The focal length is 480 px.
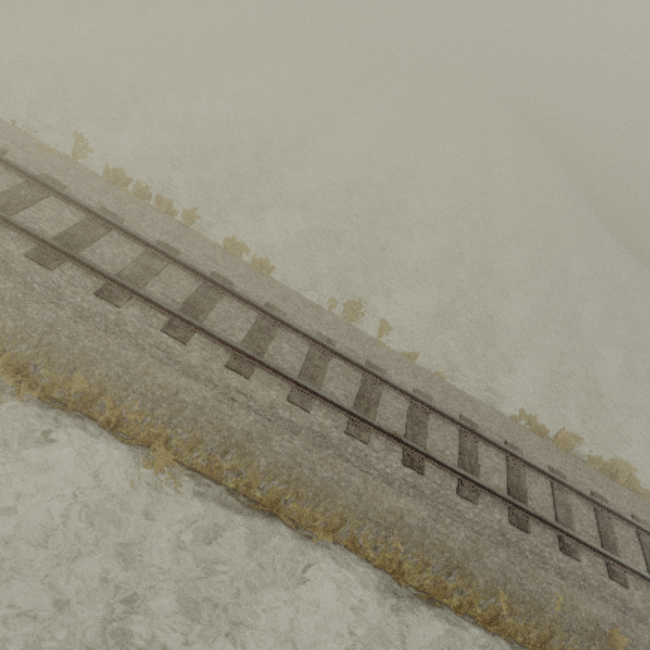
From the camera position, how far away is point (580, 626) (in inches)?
365

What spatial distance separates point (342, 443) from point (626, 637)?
297 inches

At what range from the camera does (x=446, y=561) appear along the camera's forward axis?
8.99 m

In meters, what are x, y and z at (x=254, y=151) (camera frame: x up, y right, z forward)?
(6.66, -2.74, 19.44)

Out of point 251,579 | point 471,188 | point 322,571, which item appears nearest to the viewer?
point 251,579

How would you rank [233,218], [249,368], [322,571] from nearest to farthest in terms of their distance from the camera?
[322,571] < [249,368] < [233,218]

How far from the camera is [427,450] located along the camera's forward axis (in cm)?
1023

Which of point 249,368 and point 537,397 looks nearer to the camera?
point 249,368

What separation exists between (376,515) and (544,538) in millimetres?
4357

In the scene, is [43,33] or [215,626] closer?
[215,626]

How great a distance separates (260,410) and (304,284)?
237 inches

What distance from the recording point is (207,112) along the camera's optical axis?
20072mm

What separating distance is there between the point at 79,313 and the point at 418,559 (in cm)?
799

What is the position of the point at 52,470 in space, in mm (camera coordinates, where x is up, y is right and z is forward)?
(-2418, -4467, 7719)

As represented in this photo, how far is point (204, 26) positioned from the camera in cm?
2754

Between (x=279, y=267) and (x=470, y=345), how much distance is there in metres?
7.16

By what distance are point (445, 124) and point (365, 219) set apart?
76.1 feet

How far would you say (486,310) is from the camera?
750 inches

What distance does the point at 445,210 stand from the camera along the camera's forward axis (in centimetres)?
2477

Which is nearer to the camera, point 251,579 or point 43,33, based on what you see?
point 251,579

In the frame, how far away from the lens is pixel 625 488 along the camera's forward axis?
13661 mm

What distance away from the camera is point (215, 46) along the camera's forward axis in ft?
85.6
